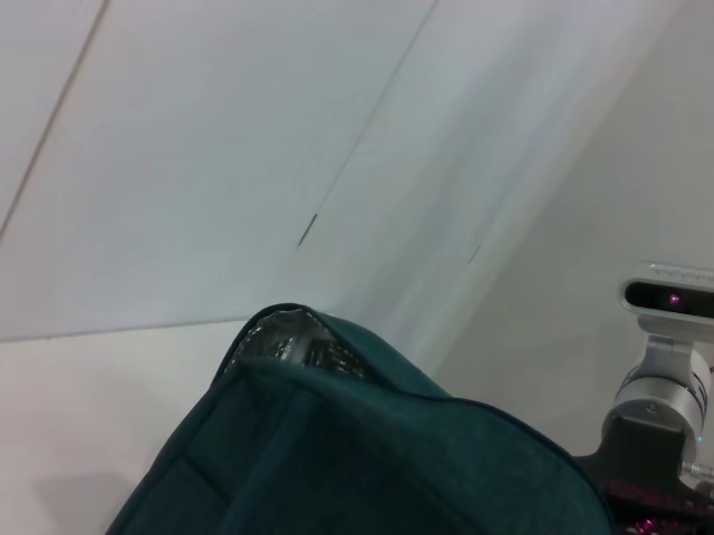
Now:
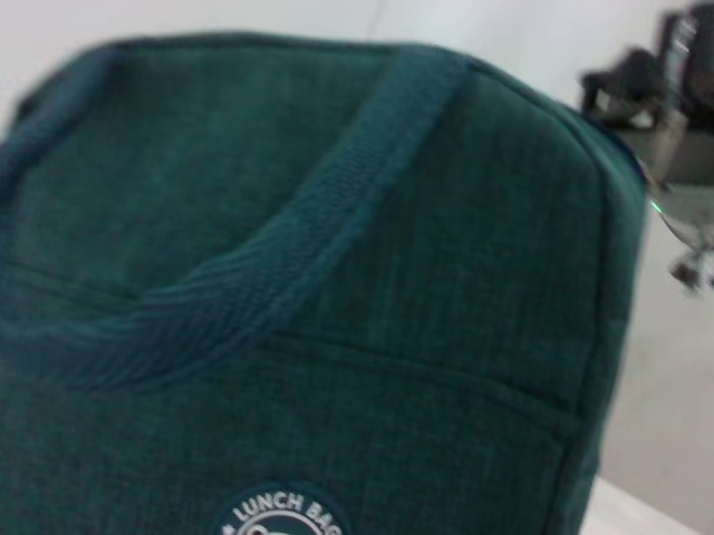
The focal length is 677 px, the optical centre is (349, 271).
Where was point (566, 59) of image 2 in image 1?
[574, 74]
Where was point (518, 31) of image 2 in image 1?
[530, 60]
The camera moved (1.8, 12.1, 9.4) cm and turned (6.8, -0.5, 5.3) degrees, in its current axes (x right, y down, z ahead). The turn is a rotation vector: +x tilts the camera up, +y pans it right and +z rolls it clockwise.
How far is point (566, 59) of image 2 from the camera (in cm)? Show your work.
Same point in image 1: (574, 74)
Lens distortion: small
Corrected for the turn = (574, 74) rotated by (-6.8, 0.5, -5.3) degrees = (559, 139)
Disparity in y = 139 - 59 = 80 px
Pixels from centre = 139 - 271 = -132 px
Depth = (focal length · move down - pixels from centre · move ahead) / disparity = (677 · 12.1 - (-132) · 9.4) / 80 = (8191.7 - (-1240.8)) / 80 = 9432.5 / 80 = 117.9 cm
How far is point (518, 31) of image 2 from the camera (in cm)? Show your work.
Same point in image 1: (530, 60)
Lens distortion: small
Corrected for the turn = (530, 60) rotated by (-6.8, 0.5, -5.3) degrees = (515, 129)
Disparity in y = 129 - 31 = 98 px
Pixels from centre = 129 - 271 = -142 px
Depth = (focal length · move down - pixels from centre · move ahead) / disparity = (677 · 12.1 - (-142) · 9.4) / 98 = (8191.7 - (-1334.8)) / 98 = 9526.5 / 98 = 97.2 cm
